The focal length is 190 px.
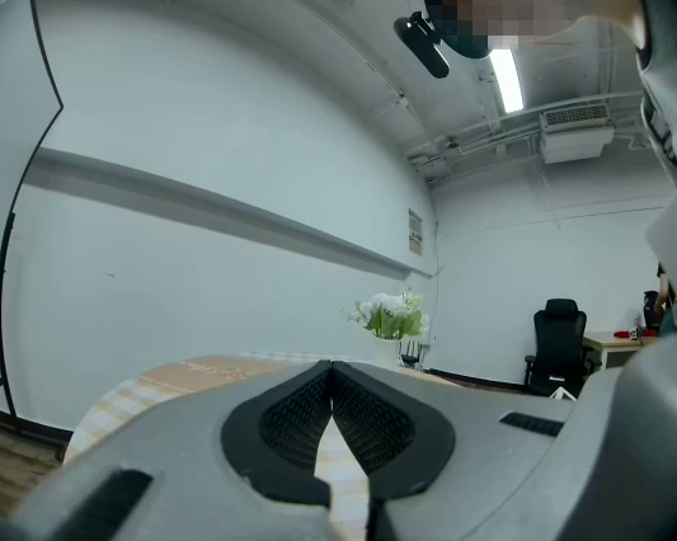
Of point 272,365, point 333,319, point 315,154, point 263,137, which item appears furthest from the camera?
point 333,319

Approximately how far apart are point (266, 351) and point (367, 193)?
154.7cm

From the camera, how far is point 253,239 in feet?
3.66

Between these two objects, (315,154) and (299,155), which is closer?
(299,155)

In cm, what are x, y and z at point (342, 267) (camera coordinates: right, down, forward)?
(3.3, -2.7, 163.7)

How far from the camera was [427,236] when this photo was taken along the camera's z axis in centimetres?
263.5

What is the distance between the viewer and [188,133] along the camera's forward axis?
695 millimetres

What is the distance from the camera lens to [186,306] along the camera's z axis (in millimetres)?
831

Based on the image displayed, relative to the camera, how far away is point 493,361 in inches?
78.60

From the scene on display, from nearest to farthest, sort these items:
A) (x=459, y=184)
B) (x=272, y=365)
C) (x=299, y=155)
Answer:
(x=272, y=365), (x=299, y=155), (x=459, y=184)

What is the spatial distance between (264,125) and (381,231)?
1.33 m

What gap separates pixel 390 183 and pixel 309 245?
4.199 feet

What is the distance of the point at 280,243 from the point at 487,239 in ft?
8.82

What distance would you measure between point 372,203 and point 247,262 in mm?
1240

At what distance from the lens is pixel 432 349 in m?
2.58

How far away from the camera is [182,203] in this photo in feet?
2.70

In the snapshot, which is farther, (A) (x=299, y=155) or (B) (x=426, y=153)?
(B) (x=426, y=153)

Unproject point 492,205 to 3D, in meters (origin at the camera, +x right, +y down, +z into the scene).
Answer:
(2.210, -0.923, 2.259)

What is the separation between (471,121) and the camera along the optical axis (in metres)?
1.78

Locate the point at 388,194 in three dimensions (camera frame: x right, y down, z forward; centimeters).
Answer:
(53.8, -81.3, 195.0)

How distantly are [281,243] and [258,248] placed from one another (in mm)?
168

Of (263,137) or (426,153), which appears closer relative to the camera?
(263,137)

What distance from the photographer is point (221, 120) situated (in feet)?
2.65
